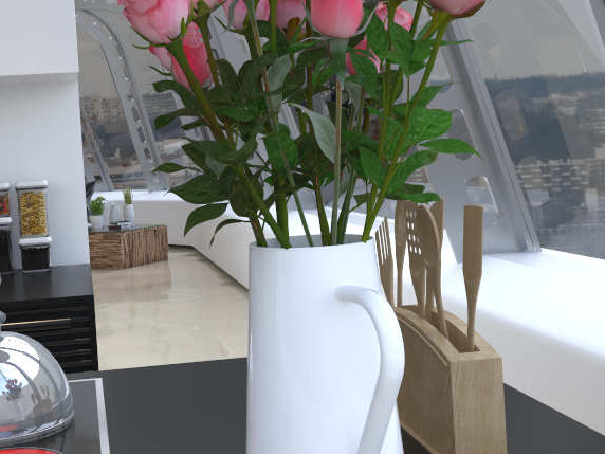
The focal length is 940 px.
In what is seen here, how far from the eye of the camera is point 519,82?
3.58m

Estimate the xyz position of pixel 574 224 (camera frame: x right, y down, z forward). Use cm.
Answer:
(101, -1, 361)

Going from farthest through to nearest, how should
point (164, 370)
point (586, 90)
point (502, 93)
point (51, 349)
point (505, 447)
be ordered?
point (502, 93)
point (586, 90)
point (51, 349)
point (164, 370)
point (505, 447)

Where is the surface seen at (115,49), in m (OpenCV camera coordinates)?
(-2.54, -2.42, 12.53)

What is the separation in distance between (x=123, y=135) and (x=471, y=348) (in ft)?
40.9

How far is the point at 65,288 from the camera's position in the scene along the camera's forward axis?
274 centimetres

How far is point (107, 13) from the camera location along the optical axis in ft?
39.2

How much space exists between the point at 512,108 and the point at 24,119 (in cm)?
186

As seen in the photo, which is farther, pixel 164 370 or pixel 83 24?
pixel 83 24

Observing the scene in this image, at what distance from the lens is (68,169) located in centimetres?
334

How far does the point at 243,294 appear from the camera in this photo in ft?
26.3

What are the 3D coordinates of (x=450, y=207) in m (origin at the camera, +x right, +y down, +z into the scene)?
(0.61, -0.08, 3.98)

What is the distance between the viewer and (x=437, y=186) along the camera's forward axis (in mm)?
3966

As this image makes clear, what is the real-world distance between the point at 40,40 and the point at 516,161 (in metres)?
1.96

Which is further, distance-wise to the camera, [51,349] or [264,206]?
[51,349]

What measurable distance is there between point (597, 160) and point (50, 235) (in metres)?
1.90

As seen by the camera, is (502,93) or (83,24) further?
(83,24)

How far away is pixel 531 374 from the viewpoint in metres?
2.98

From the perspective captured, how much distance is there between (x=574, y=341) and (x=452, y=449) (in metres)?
1.74

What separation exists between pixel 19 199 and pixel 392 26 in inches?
101

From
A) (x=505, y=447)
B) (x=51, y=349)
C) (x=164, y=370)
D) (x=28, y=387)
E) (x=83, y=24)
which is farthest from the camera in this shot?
(x=83, y=24)

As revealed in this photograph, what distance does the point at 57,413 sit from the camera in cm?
131

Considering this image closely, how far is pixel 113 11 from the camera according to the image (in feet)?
36.6
